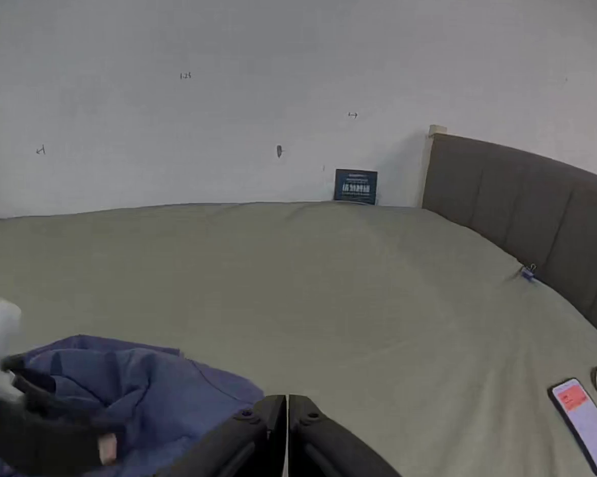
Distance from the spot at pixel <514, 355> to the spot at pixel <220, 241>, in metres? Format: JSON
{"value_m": 0.64}
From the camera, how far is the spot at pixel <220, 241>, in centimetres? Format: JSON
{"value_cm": 68}
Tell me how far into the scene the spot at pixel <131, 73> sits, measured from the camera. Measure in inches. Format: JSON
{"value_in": 32}
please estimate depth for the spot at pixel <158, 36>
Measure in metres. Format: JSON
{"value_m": 0.78}
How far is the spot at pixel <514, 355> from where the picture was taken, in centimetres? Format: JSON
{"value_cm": 34}
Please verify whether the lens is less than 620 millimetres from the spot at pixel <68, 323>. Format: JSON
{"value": true}
